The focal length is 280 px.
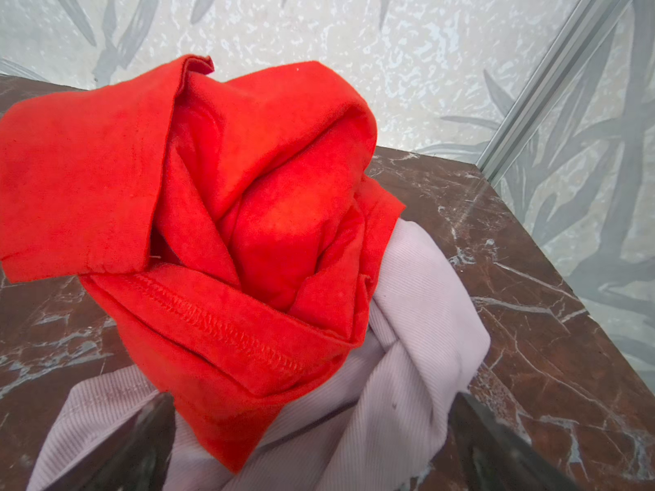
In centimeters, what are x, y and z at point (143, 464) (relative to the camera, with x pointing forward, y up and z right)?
(7.3, -5.7, -5.1)

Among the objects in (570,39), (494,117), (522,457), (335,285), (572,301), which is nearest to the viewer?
(522,457)

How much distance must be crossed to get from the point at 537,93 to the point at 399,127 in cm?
18.7

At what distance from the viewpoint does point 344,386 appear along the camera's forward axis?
0.521 ft

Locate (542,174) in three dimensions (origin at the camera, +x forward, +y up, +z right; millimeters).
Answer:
(415, 95, 305)

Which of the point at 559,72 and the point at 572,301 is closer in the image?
the point at 572,301

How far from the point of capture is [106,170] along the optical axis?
0.117 m

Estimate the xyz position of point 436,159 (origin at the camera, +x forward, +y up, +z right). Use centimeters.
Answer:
(43.7, 12.3, 16.5)

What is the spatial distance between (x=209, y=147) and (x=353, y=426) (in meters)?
0.145

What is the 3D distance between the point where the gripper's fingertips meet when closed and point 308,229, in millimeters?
73

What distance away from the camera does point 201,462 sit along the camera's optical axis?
0.121 metres

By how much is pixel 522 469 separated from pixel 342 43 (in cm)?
42.8

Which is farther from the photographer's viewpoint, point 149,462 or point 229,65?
point 229,65

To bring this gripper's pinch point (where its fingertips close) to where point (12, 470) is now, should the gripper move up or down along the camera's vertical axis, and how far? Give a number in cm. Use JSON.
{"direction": "down", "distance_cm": 4.3}

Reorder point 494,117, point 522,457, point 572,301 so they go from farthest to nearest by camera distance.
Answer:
1. point 494,117
2. point 572,301
3. point 522,457

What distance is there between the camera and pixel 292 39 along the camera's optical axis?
363 mm

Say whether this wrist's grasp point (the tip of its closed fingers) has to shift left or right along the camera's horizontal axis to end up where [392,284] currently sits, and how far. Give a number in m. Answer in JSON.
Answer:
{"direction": "right", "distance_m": 0.046}

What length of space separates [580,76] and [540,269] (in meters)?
0.256

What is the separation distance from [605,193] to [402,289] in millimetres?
333

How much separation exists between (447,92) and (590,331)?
1.082ft

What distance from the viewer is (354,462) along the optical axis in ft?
0.419

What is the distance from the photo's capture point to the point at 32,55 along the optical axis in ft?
1.130

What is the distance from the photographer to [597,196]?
0.346m

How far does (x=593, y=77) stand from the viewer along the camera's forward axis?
0.364 metres

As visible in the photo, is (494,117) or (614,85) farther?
(494,117)

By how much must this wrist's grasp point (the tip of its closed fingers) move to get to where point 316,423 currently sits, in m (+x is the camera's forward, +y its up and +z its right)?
(0.055, -0.039, 0.001)

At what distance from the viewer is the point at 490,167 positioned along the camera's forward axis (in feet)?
1.572
